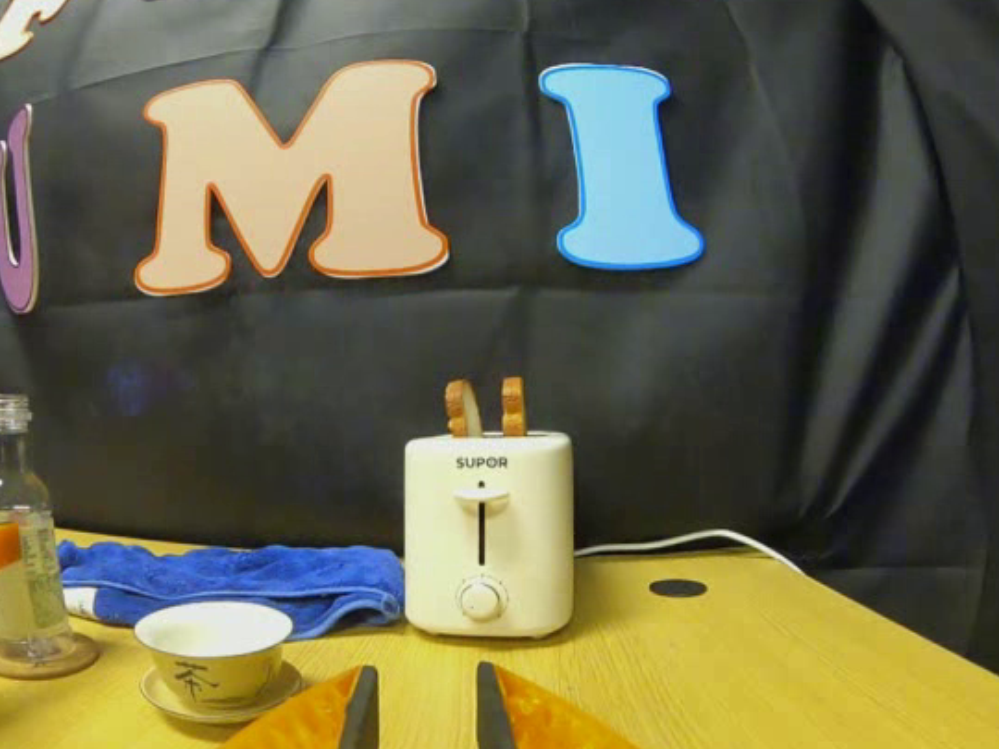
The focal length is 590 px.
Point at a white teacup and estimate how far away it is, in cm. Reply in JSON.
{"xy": [215, 638], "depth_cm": 28.5}
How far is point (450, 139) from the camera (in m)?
0.613
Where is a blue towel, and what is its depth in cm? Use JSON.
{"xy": [330, 589], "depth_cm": 45.2}
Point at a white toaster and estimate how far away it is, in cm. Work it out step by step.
Pixel: (485, 552)
Opposite edges: (404, 534), (572, 534)
Size in the image = 572 - 404 = 168 px
Physical size ~ 12.4 cm
Depth = focal length * physical size / size in the image = 590 * 12.4 / 168 = 43.5 cm
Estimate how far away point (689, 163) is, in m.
0.572
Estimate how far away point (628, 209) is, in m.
0.588
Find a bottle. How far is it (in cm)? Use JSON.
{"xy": [34, 638], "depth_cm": 30.1}
